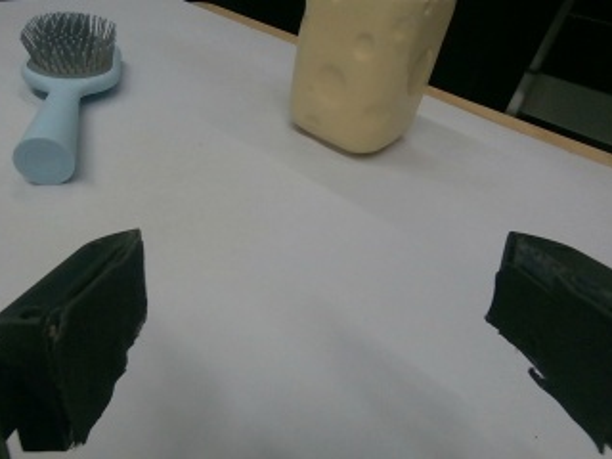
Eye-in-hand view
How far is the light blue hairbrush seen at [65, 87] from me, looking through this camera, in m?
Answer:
Its depth is about 0.286m.
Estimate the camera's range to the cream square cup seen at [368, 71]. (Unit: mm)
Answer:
The cream square cup seen at [368, 71] sits about 272mm away.
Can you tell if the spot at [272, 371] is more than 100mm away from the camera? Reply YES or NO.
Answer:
YES.
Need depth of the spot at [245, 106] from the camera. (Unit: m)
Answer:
0.355m, roughly.
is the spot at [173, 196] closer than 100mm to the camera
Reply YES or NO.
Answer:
NO.
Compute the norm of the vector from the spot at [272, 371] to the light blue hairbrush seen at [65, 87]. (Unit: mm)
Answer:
Estimated: 256mm.
